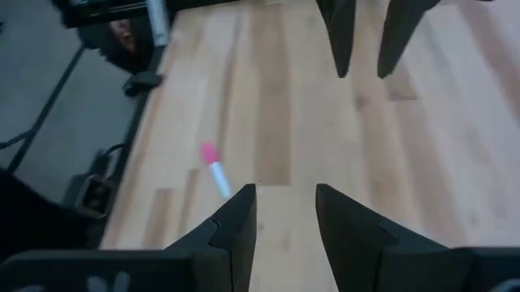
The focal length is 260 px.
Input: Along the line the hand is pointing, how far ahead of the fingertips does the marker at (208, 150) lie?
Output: About 23.9 centimeters
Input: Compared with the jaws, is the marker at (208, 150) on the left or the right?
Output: Left
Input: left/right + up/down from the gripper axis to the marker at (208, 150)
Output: Left: 8.3 centimeters, then down: 7.4 centimeters
